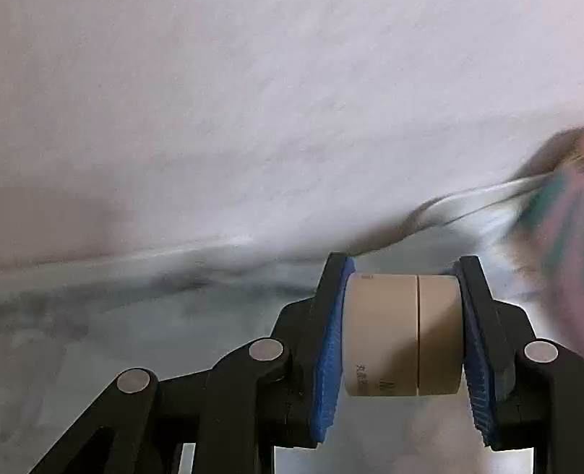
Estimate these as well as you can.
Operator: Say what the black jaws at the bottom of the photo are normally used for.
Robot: Gripping and holding objects
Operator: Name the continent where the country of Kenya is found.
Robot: Kenya is in Africa.
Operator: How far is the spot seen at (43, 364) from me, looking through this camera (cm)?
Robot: Roughly 23.5 cm from the viewpoint.
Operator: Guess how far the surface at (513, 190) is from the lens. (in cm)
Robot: 27.7 cm, roughly.
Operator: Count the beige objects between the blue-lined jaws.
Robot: One
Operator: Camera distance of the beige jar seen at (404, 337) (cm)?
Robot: I'd say 10.1 cm.
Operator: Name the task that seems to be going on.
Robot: Grasping a small beige object
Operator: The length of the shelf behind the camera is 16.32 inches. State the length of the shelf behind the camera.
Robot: 16.32 inches
